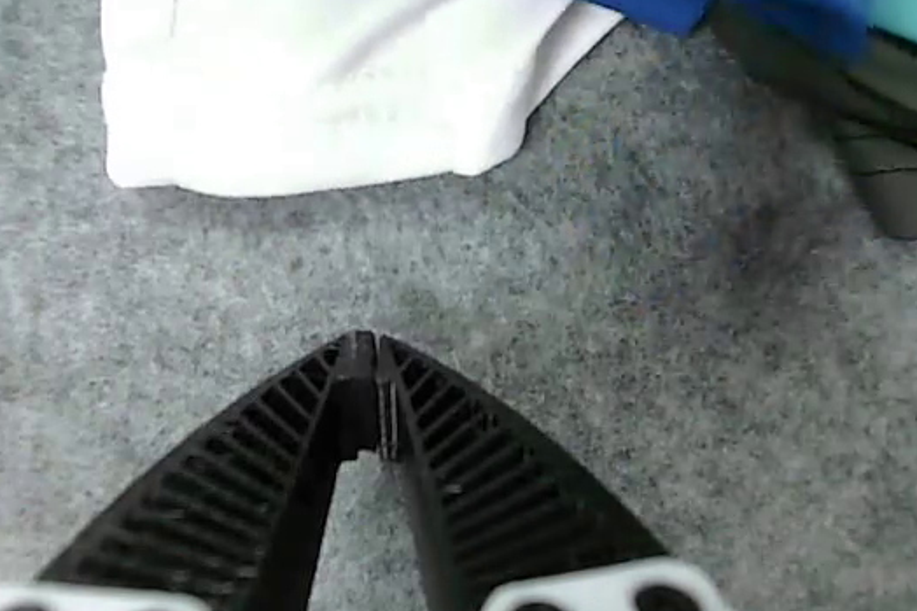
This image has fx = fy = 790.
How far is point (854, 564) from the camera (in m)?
0.130
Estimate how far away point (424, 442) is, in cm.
9.9
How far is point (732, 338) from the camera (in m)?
0.134
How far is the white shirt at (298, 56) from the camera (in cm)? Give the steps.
Actual size ≈ 7.5 cm
Endpoints: (103, 7), (528, 115)
Size in the image = √((528 − 103)² + (115 − 7)²) = 439 px
Distance from the camera = focal length × actual size / size in the image = 790 × 7.5 / 439 = 13.5 cm
